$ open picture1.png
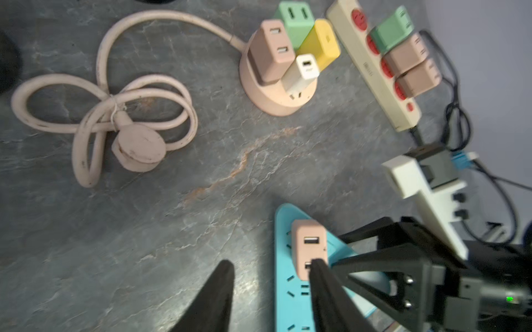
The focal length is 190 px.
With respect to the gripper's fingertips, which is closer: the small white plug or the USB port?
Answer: the USB port
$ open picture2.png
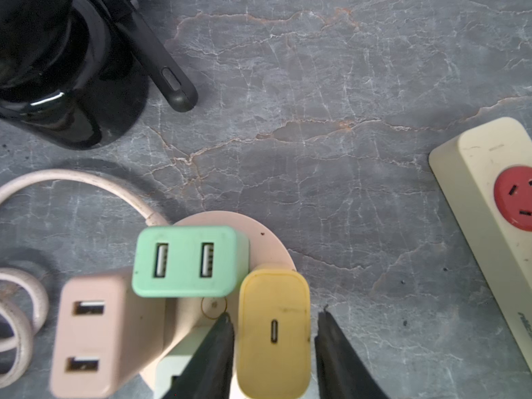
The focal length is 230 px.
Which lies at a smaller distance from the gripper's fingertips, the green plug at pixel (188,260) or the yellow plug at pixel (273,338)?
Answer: the yellow plug
